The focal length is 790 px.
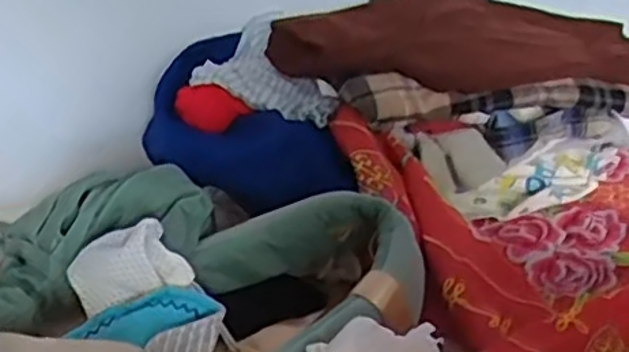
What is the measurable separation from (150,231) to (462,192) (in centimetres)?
33.2

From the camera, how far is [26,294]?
0.634 meters

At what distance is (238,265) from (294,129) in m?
0.149

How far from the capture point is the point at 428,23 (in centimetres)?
80.1

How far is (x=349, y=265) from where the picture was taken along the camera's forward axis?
0.687 metres

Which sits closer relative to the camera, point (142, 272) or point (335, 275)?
point (142, 272)

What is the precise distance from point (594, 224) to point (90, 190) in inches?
18.33

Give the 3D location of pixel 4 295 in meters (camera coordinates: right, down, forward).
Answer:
(-0.243, 0.094, 0.625)

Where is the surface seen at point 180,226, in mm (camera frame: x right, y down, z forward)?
(-107, 40, 635)

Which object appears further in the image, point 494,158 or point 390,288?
point 494,158

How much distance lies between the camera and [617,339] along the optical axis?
55.5cm

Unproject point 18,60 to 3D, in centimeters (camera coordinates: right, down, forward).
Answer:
(-31.4, -12.3, 84.7)

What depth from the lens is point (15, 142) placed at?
0.891 m

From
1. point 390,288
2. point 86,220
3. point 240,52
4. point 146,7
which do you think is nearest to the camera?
point 390,288

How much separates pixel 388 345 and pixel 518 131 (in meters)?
0.345

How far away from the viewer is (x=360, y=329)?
19.49 inches

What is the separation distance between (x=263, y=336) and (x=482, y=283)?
184mm

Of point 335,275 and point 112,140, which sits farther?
point 112,140

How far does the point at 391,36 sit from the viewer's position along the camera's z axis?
78.1 cm

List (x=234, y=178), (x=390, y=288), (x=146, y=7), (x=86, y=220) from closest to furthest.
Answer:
(x=390, y=288), (x=86, y=220), (x=234, y=178), (x=146, y=7)

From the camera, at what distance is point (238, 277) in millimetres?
662

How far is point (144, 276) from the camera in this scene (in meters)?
0.564

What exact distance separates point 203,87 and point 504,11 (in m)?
0.350
